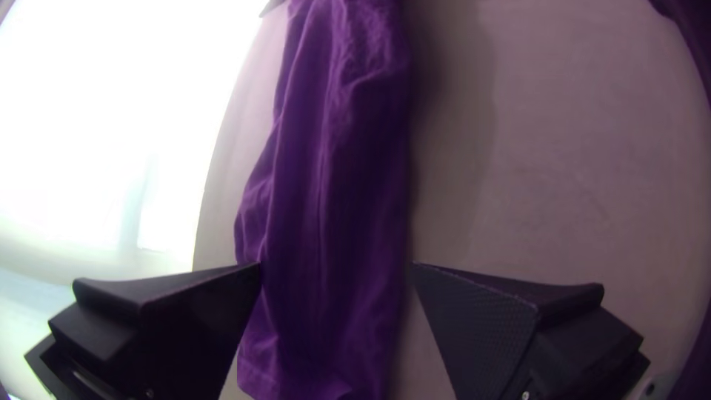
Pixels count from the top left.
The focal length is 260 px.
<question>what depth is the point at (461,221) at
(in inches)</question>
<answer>approximately 5.5 in</answer>
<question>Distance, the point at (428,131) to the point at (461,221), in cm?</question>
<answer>approximately 6.7 cm</answer>
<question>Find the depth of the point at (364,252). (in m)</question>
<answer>approximately 0.165 m</answer>
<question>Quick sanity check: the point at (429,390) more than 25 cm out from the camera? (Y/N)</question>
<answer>N</answer>
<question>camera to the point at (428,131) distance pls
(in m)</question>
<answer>approximately 0.165 m</answer>
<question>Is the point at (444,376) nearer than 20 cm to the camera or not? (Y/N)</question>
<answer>Y</answer>
